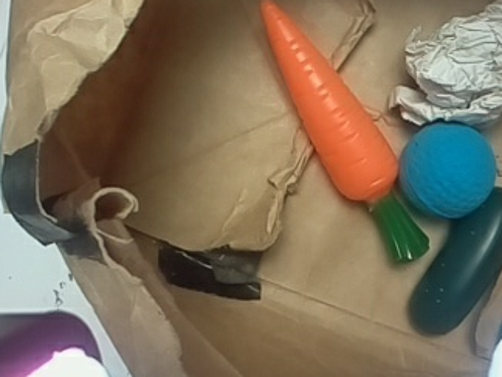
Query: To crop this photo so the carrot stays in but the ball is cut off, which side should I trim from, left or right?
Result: right
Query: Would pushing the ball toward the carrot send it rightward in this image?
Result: no
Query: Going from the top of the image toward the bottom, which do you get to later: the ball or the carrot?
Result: the ball
